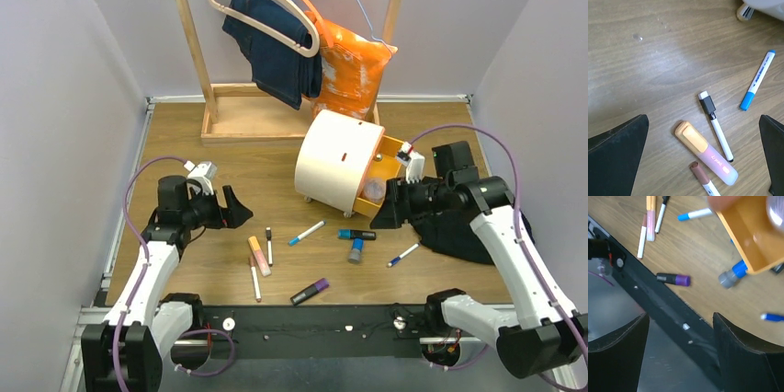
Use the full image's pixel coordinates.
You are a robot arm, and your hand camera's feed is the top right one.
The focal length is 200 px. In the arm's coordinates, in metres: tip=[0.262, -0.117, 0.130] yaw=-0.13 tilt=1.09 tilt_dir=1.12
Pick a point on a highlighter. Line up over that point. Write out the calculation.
Highlighter: at (706, 152)
Going straight down, the gripper lands at: (659, 119)
Gap right in the picture ≈ 0.059 m
Gap up in the picture ≈ -0.045 m
Picture right, in the arm's axes = (cos(yaw), sin(yaw)) = (cos(-0.13), sin(-0.13)) = (0.992, -0.130)
Picture up, in the arm's axes = (-sin(yaw), cos(yaw)) = (0.130, 0.992)
Move = gap right × picture right + gap up × picture up = 0.059 × (0.992, -0.130) + (-0.045) × (0.130, 0.992) = (0.053, -0.052) m
New position = tip + move = (0.262, -0.117) + (0.053, -0.052) = (0.315, -0.169) m
Distance to move = √(0.053² + (-0.052)²) = 0.074 m
Already lined up (within 0.02 m)? 0.074 ≥ 0.02, so no
